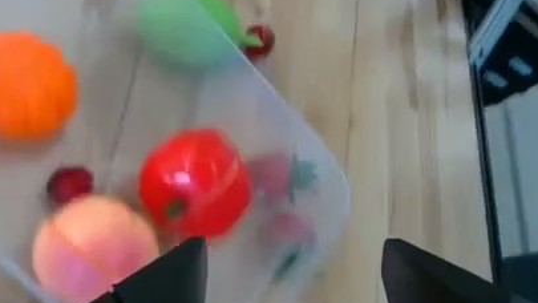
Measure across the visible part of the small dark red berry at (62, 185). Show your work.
Real span ≈ 2.3 cm
Edge pixels: (46, 193), (91, 173)
Span in the image = √((91 − 46)² + (193 − 173)²) = 49 px
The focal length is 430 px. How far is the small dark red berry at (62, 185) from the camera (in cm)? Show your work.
Distance = focal length × real span / span in the image = 430 × 2.3 / 49 = 20.2 cm
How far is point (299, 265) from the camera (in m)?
0.294
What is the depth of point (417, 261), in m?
0.090
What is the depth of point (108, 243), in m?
0.185
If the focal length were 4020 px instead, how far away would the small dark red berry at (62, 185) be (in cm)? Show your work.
Distance = focal length × real span / span in the image = 4020 × 2.3 / 49 = 188.7 cm
